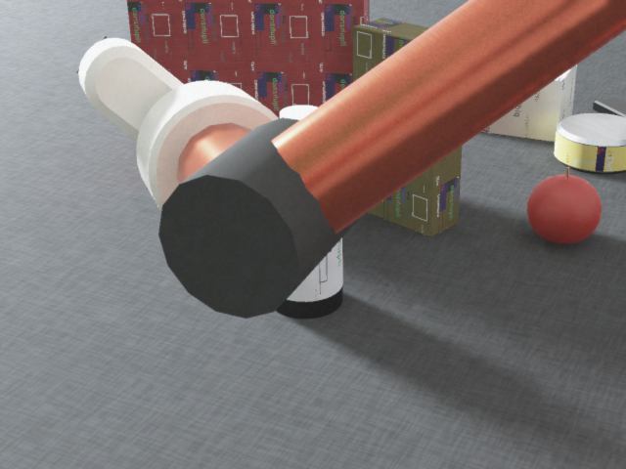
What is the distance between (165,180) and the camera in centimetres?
43.1

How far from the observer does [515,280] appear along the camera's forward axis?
2.560 ft

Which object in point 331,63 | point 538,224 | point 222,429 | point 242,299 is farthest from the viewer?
point 331,63

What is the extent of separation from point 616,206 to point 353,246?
0.250 metres

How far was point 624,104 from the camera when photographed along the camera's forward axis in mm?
1104

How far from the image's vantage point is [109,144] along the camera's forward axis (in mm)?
1061

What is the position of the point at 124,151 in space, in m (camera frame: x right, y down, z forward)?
(-0.197, -0.087, 1.040)

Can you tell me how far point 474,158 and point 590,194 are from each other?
0.692 feet

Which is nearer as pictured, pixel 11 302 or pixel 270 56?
pixel 11 302

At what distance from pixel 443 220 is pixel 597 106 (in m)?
0.356

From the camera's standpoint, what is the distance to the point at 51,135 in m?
1.089

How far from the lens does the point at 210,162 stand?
0.360 m

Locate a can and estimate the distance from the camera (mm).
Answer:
[592, 143], 948 mm

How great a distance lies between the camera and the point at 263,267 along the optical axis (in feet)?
1.136

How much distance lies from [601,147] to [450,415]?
41.8 centimetres

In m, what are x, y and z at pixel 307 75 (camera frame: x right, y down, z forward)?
(-0.005, -0.141, 0.879)

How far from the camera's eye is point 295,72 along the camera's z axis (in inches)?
34.62
